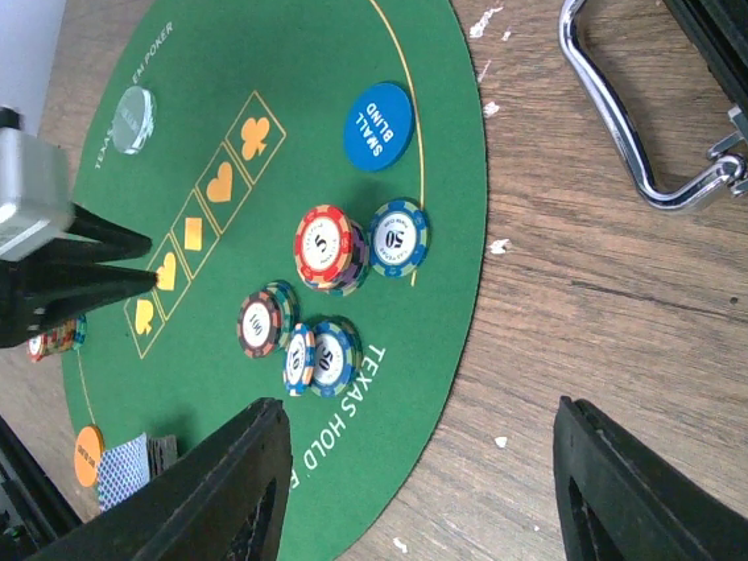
- What advance is still needed to bring the fingertips level with the handle? Answer in centimeters. Roughly is fine.
- Approx. 9 centimeters.
- Determine whether the handle is positioned to the right of the gripper in the frame.
- Yes.
